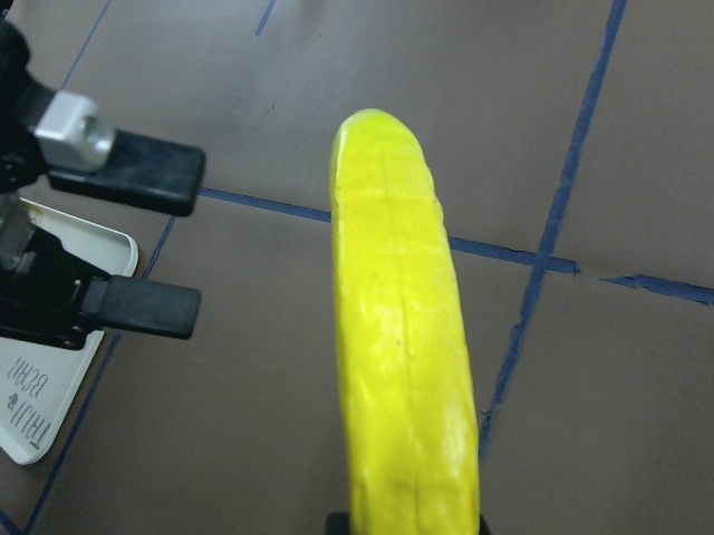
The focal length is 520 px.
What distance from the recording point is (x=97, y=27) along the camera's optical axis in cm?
83.9

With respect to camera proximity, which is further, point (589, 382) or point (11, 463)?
point (11, 463)

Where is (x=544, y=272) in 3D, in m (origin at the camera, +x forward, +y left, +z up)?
(0.357, -0.129, -0.005)

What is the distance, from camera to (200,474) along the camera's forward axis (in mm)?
439

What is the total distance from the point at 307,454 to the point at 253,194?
0.262 meters

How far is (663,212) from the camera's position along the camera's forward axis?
0.334 m

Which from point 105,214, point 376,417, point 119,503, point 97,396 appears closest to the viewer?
point 376,417

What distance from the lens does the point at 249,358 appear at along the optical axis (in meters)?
0.456

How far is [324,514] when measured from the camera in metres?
0.373

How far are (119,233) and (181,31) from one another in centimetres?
30.7

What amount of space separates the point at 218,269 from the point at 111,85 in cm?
42.1

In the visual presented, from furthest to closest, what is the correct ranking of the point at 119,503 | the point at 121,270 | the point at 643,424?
the point at 121,270 > the point at 119,503 > the point at 643,424

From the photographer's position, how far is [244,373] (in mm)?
453

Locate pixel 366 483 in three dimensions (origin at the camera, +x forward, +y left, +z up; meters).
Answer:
(0.113, -0.002, -0.048)

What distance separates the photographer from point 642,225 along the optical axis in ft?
1.107

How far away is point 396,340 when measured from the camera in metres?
0.123

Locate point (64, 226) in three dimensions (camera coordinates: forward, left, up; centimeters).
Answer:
(67.7, 38.7, 5.1)

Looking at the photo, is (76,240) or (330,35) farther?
(76,240)

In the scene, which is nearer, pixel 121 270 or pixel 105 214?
pixel 121 270

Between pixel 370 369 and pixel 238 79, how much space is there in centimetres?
56.0

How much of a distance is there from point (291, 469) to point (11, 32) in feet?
1.093

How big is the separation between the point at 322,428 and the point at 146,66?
58.2cm

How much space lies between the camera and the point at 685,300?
31.1cm
